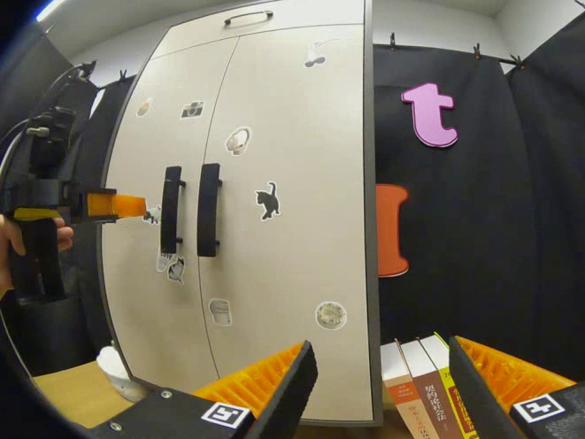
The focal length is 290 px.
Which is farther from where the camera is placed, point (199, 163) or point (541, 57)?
point (541, 57)

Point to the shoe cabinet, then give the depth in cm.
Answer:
(288, 239), 39.8 cm

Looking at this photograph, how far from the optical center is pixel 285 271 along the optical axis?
39.6 cm

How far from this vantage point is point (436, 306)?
78.3 centimetres

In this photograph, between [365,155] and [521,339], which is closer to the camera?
[365,155]

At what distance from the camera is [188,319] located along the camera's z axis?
435 millimetres

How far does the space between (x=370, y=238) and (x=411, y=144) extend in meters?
0.638

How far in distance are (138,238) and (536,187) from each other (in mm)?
1123

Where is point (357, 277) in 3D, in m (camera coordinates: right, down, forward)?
(0.085, 0.091, 0.370)

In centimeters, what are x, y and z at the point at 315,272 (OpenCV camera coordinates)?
(3.0, 8.3, 38.5)

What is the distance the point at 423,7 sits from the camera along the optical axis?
1.216 m

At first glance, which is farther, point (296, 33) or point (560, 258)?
point (560, 258)

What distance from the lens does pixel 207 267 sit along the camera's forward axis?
428 mm

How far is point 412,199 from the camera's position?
0.841 m

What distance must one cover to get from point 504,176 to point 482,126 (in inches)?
8.86

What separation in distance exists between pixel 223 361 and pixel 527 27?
223.1 cm

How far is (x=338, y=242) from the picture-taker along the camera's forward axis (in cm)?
38.0

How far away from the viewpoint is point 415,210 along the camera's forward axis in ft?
2.744
